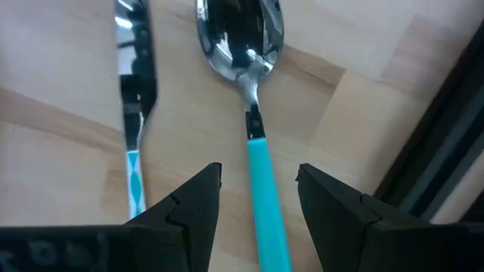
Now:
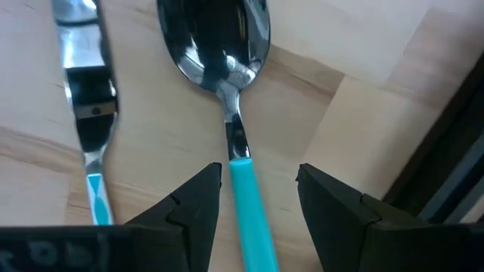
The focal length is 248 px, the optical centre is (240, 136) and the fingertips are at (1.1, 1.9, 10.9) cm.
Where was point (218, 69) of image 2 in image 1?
[239, 60]
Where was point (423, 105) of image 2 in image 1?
[413, 97]
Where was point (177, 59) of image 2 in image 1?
[207, 53]
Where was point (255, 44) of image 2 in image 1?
[271, 34]
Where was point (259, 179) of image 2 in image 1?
[273, 161]
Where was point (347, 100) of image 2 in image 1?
[347, 94]
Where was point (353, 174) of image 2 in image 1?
[354, 163]
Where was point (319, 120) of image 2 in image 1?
[323, 109]
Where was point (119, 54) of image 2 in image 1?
[161, 52]
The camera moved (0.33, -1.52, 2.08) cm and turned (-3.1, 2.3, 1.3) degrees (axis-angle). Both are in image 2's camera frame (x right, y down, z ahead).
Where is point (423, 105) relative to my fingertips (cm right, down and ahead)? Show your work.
In image 1: (413, 97)
Lens distortion: small
Corrected for the turn = (413, 97) rotated by (3.1, -2.3, -1.3) degrees = (399, 81)
Disparity in x = 399 - 423 = -24 px
Pixels from centre = 399 - 240 = 159 px
Depth = (focal length * move right - pixels from centre * move ahead) / disparity = (248 * 0.33 - 159 * 2.08) / (-24) = (81.84 - 330.72) / (-24) = -248.88 / (-24) = 10.4 cm
Right of the camera = (x - centre x) * depth / focal length = (423 - 240) * 10.4 / 248 = 7.7 cm
Down from the camera = (y - centre y) * depth / focal length = (105 - 136) * 10.4 / 248 = -1.3 cm
From the fingertips = (right, down, depth) - fingertips = (7.7, -1.3, 10.4) - (1.1, 1.9, 10.9) = (6.6, -3.2, -0.5) cm
Is that point where the fingertips would close? no
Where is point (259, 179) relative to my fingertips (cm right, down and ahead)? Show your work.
In image 1: (273, 161)
Lens distortion: small
Corrected for the turn = (273, 161) rotated by (3.1, -2.3, -1.3) degrees = (263, 147)
Disparity in y = 147 - 179 = -32 px
Pixels from centre = 147 - 136 = 11 px
Depth = (focal length * move down - pixels from centre * move ahead) / disparity = (248 * (-1.52) - 11 * 2.08) / (-32) = (-376.96 - 22.88) / (-32) = -399.84 / (-32) = 12.5 cm
Right of the camera = (x - centre x) * depth / focal length = (259 - 240) * 12.5 / 248 = 1.0 cm
Down from the camera = (y - centre y) * depth / focal length = (179 - 136) * 12.5 / 248 = 2.2 cm
From the fingertips = (right, down, depth) - fingertips = (1.0, 2.2, 12.5) - (1.1, 1.9, 10.9) = (-0.1, 0.3, 1.6) cm
Is that point where the fingertips would close? maybe
